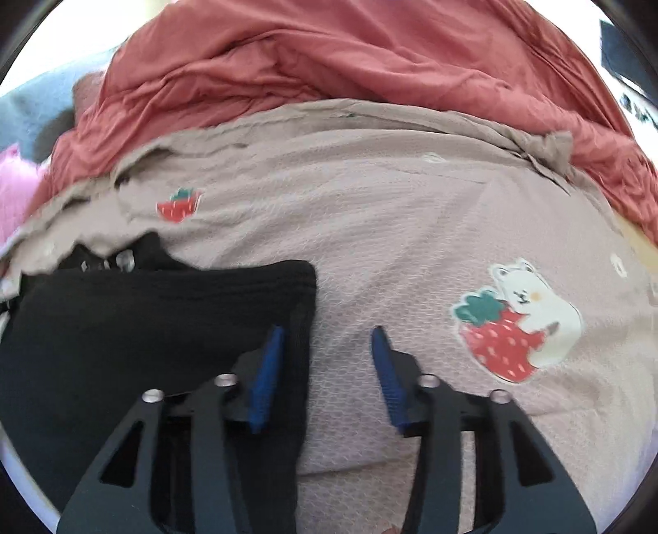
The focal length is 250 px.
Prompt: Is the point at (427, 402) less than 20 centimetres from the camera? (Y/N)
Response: Y

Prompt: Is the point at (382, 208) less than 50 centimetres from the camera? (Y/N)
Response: Y

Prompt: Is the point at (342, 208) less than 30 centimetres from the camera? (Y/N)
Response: Y

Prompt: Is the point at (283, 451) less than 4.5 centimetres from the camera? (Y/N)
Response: N

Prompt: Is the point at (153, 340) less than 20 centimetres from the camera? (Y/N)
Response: Y

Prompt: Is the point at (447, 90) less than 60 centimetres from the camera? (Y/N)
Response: Y

